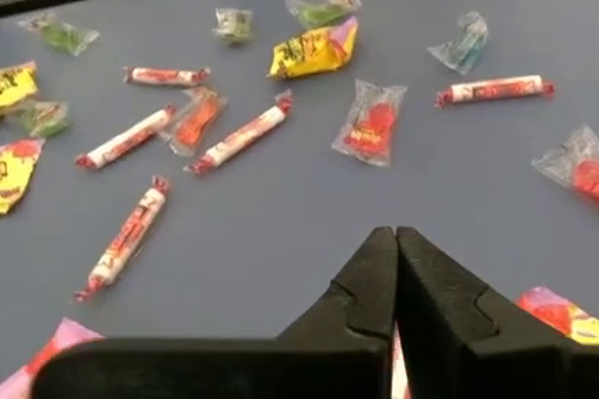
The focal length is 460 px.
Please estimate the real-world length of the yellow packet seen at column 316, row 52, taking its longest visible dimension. 7.2 cm
